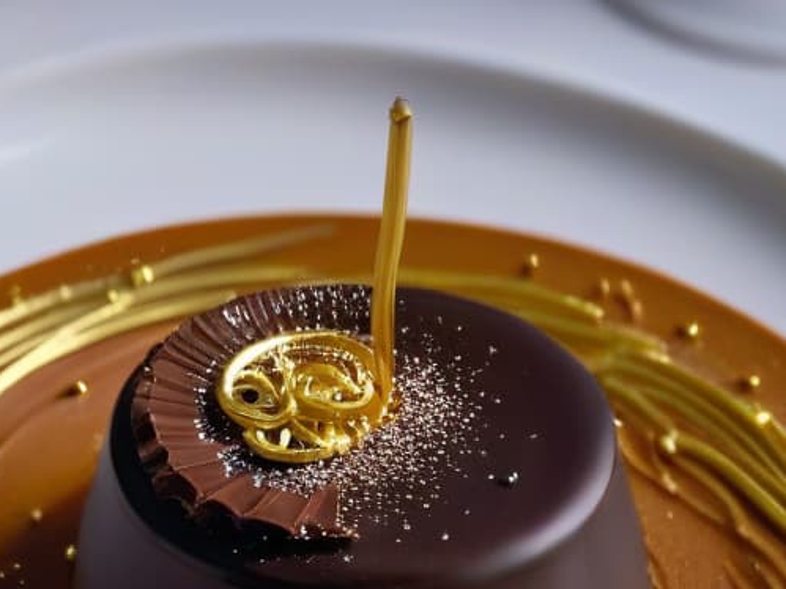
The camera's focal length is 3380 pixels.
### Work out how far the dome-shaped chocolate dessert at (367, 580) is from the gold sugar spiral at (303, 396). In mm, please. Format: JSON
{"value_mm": 31}

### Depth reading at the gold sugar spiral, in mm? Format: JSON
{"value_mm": 464}

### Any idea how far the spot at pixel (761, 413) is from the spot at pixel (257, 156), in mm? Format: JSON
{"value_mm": 106}

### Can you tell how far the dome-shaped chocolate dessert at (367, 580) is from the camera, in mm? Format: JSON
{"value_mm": 449}

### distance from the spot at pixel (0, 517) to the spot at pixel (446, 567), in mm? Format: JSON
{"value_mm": 87}

